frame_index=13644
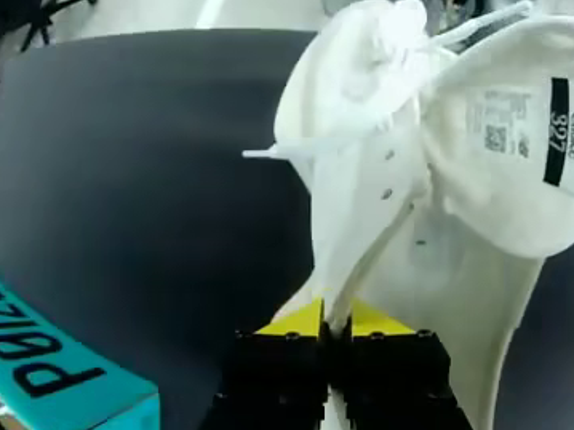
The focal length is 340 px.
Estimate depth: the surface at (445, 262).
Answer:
around 15.0 centimetres
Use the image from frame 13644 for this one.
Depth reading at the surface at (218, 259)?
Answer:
around 30.1 centimetres
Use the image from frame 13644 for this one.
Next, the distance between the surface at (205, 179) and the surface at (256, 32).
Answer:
around 17.1 centimetres
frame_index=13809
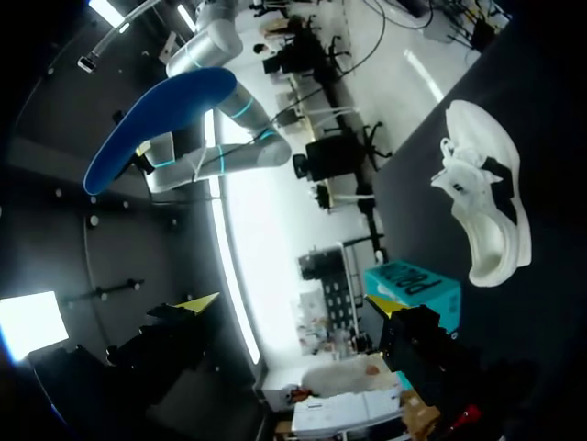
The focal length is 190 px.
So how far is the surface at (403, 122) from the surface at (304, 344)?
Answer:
around 372.6 centimetres
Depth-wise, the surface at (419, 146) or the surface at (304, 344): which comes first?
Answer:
the surface at (419, 146)
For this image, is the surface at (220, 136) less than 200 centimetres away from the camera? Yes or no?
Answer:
no
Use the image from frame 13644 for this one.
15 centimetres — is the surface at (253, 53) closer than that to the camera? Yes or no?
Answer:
no
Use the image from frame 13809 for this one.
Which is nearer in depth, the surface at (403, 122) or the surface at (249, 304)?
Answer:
the surface at (403, 122)
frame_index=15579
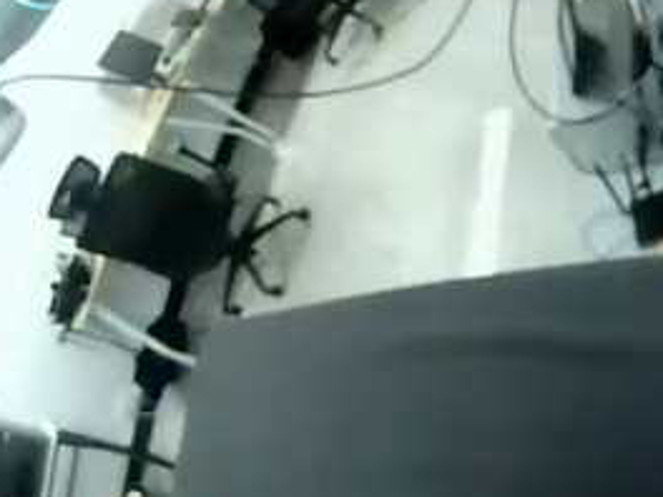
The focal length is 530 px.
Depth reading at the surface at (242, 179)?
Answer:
around 340.1 centimetres
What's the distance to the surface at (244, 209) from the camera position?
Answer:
around 318.8 centimetres
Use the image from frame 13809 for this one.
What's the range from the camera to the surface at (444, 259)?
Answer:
around 38.4 centimetres
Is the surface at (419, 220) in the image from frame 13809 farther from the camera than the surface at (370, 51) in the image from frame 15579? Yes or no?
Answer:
no
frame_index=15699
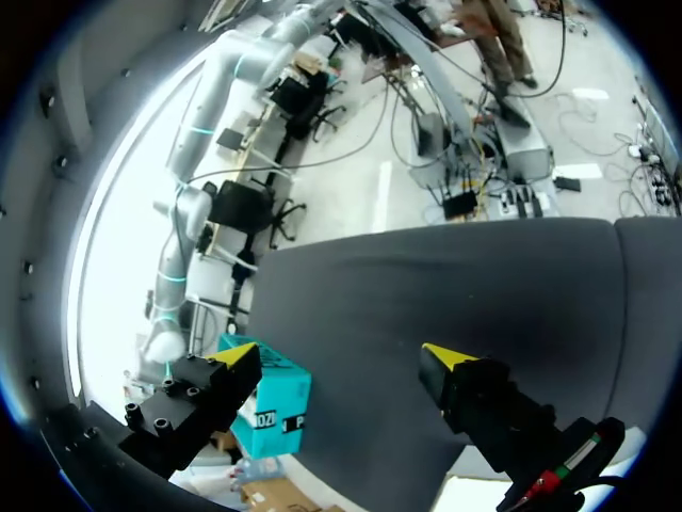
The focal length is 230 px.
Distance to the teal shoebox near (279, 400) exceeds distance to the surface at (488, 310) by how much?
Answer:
around 16.2 centimetres
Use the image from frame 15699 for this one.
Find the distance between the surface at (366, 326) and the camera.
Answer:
around 48.9 centimetres
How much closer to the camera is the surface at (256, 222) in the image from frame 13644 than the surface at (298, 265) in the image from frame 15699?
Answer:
46.0 centimetres
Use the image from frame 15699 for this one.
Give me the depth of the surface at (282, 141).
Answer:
around 361.9 centimetres
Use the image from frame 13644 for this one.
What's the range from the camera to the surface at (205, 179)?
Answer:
around 31.5 centimetres
